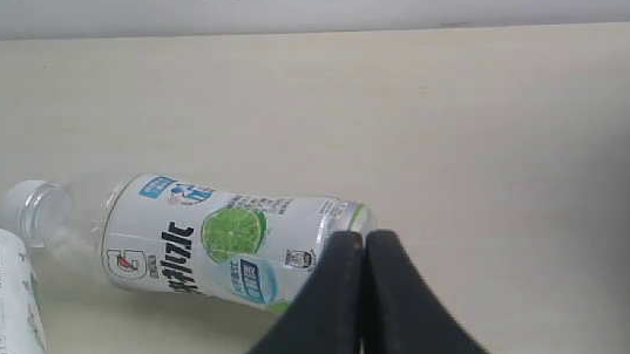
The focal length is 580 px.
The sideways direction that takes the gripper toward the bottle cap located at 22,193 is left.
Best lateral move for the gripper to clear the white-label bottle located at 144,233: right.
